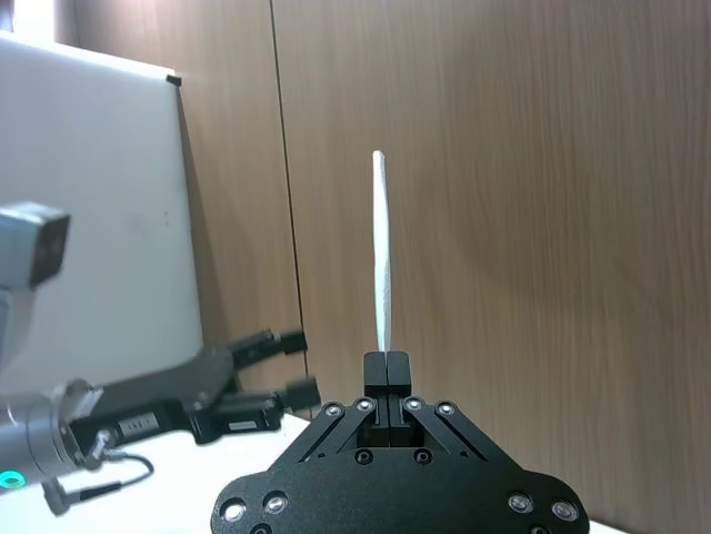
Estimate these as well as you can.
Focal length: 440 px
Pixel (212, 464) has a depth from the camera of 22.5 in.
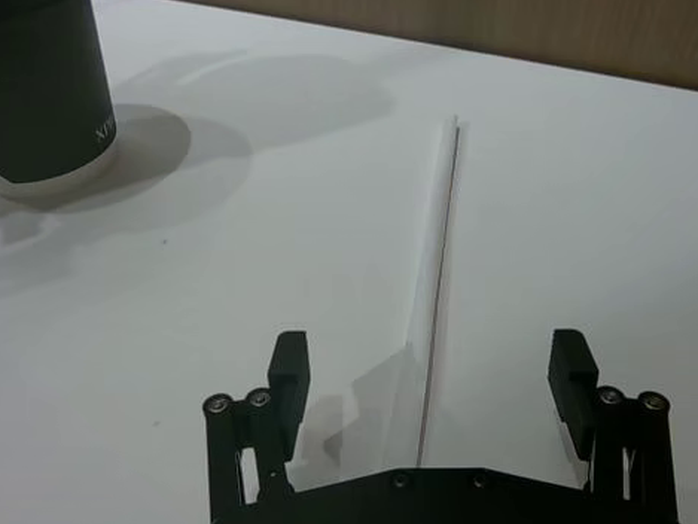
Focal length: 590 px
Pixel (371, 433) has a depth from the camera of 7.3 in.
